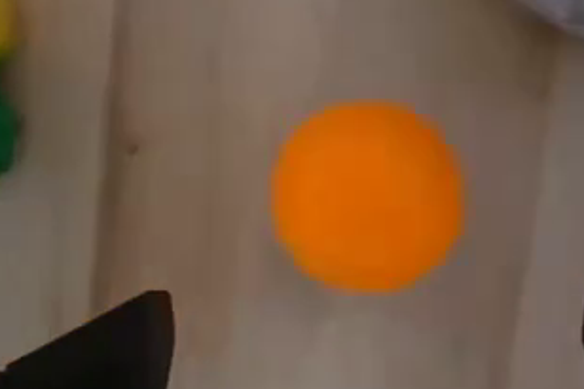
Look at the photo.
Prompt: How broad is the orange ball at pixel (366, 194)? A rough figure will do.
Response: 2 inches

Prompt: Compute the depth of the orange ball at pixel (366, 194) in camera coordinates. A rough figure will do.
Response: 6 inches

